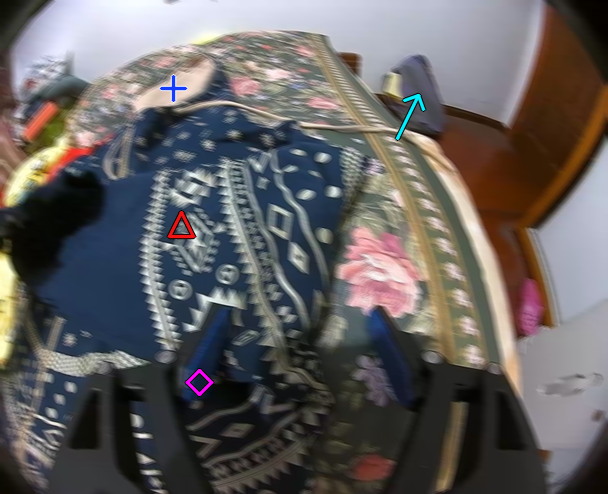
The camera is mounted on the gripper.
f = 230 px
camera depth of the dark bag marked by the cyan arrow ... 0.914 m
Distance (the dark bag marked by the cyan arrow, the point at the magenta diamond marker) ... 1.388 m
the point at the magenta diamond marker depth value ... 0.068 m
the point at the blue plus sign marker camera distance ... 0.243 m
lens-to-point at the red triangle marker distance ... 0.142 m
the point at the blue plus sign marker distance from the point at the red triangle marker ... 0.259 m
